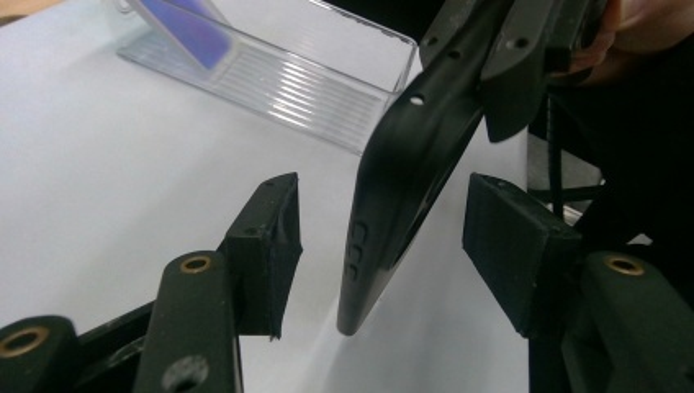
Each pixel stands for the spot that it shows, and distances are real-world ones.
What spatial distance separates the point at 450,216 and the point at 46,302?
28.5cm

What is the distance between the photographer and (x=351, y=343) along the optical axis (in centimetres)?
22.5

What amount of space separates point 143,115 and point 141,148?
0.036 metres

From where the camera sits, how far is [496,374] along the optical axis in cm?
23.8

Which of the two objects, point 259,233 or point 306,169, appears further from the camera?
point 306,169

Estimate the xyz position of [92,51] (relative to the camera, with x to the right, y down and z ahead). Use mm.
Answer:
(-227, -129, 314)

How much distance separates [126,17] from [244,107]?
6.35 inches

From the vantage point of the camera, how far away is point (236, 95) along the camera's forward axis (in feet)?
1.075

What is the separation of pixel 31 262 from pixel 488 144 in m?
0.395

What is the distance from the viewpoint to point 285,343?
0.705 feet

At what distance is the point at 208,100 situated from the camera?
1.037ft

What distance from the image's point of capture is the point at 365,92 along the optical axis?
0.382m

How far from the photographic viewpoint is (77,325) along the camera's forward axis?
19.2 centimetres

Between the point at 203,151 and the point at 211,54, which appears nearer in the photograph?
the point at 203,151

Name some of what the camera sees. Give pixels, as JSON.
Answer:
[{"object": "case", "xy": [410, 179]}]

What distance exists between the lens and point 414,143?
8.9 cm

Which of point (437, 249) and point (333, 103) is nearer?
point (437, 249)

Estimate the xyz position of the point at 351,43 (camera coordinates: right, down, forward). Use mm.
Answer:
(5, -187, 433)
